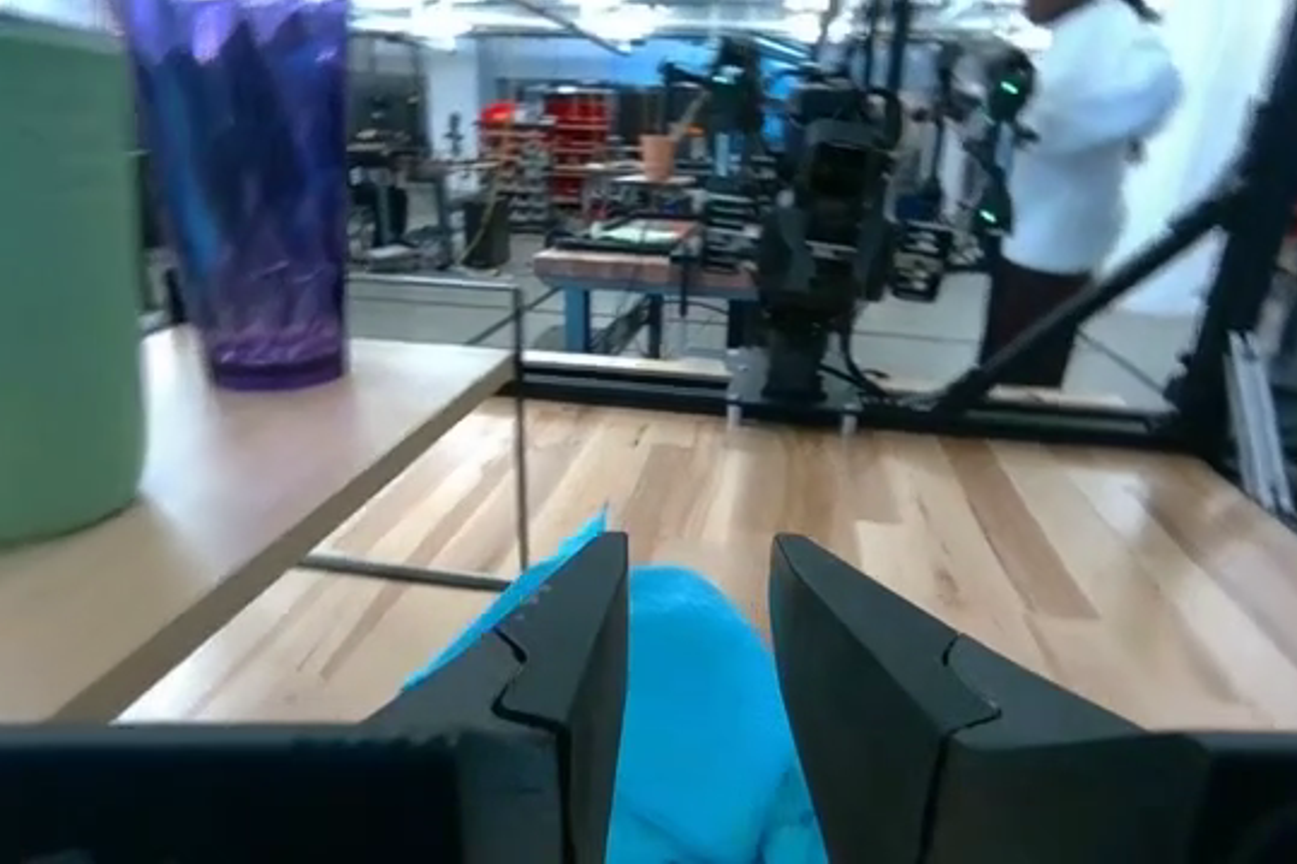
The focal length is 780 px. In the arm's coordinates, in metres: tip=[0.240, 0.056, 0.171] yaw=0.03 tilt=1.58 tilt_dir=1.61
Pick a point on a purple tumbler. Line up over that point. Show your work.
Purple tumbler: at (237, 56)
Going straight down, the gripper lands: below the image
Offset right in the image ≈ -0.162 m
Offset up in the image ≈ 0.217 m
Image right, in the arm's axes = (cos(yaw), sin(yaw)) = (cos(0.03), sin(0.03)) = (1.000, 0.030)
Image up, in the arm's axes = (-sin(yaw), cos(yaw)) = (-0.030, 1.000)
Move = offset right × image right + offset up × image up = -0.162 × (1.000, 0.030) + 0.217 × (-0.030, 1.000) = (-0.169, 0.212) m
Goal = tip + move = (0.240, 0.056) + (-0.169, 0.212) = (0.071, 0.268) m
Distance to move = √((-0.169)² + 0.212²) = 0.271 m
Lined up already (within 0.02 m)? 0.271 ≥ 0.02, so no
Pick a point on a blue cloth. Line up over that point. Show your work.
Blue cloth: at (713, 802)
Going straight down, the gripper lands: below the image
Offset right in the image ≈ 0.017 m
Offset up in the image ≈ 0.127 m
Image right, in the arm's axes = (cos(yaw), sin(yaw)) = (cos(0.03), sin(0.03)) = (1.000, 0.030)
Image up, in the arm's axes = (-sin(yaw), cos(yaw)) = (-0.030, 1.000)
Move = offset right × image right + offset up × image up = 0.017 × (1.000, 0.030) + 0.127 × (-0.030, 1.000) = (0.013, 0.128) m
Goal = tip + move = (0.240, 0.056) + (0.013, 0.128) = (0.253, 0.184) m
Distance to move = √(0.013² + 0.128²) = 0.129 m
Lined up already (within 0.02 m)? 0.129 ≥ 0.02, so no
